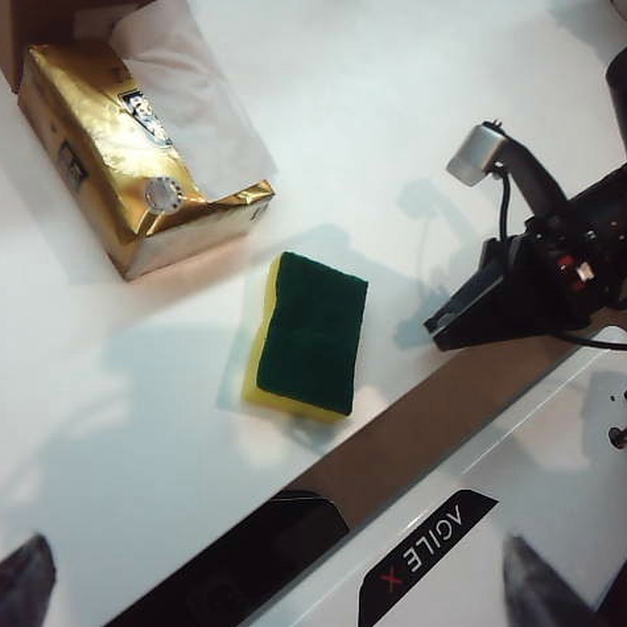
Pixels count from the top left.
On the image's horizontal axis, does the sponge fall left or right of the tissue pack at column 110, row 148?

right

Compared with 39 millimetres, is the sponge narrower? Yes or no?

no

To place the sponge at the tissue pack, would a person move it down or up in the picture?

up

